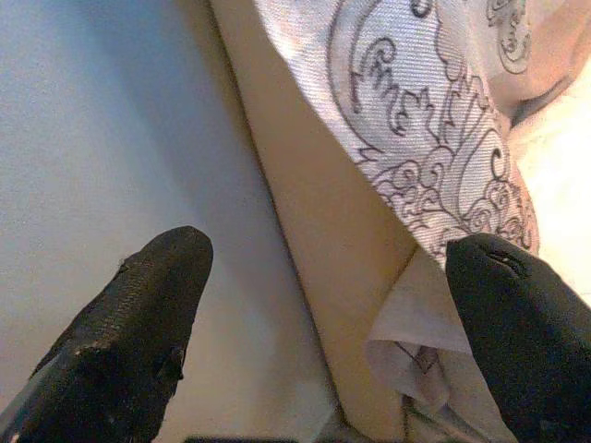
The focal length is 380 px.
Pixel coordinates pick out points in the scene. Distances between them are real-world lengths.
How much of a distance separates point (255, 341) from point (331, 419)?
1.166 ft

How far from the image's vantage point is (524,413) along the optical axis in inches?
2.80

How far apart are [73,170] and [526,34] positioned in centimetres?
46.3

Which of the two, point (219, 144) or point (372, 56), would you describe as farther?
point (219, 144)

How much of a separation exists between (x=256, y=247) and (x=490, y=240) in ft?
1.129

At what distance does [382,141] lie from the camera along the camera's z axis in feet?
0.594

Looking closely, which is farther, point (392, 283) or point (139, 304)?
point (392, 283)

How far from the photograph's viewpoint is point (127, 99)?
273mm

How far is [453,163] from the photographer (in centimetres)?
20.3

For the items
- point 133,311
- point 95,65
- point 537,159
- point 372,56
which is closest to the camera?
point 133,311

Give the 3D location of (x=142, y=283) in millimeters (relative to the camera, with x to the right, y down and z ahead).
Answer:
(-30, 12, 71)

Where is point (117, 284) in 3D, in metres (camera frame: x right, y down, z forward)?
(-0.034, 0.012, 0.071)

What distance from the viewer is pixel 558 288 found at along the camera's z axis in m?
0.072

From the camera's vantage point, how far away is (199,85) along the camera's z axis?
0.311 meters

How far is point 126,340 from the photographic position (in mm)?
62

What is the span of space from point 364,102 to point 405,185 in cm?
4.9

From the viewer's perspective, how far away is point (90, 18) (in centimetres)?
24.1

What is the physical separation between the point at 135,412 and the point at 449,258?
0.081m

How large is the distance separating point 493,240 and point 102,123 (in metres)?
0.265

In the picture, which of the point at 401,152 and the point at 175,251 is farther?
the point at 401,152

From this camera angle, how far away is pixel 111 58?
257 millimetres

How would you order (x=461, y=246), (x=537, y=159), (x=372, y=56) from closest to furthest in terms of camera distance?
(x=461, y=246) → (x=372, y=56) → (x=537, y=159)

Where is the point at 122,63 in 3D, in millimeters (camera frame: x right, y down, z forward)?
(-124, -110, 263)
